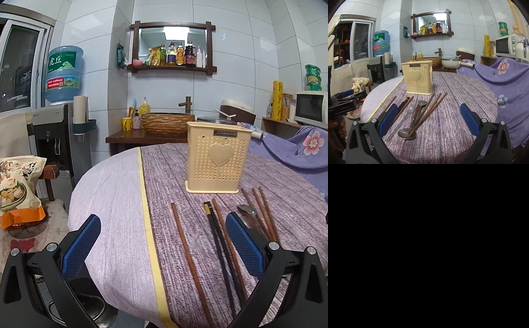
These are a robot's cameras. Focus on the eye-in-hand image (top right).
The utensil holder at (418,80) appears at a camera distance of 357 mm.
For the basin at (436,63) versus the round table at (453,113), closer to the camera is the round table.
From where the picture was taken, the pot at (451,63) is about 881 mm away.
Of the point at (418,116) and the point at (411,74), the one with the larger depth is the point at (411,74).
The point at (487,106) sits 232 mm from the camera.
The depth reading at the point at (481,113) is 206 mm.
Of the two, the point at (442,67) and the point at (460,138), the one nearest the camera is the point at (460,138).
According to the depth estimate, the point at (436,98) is 340 mm from the camera.
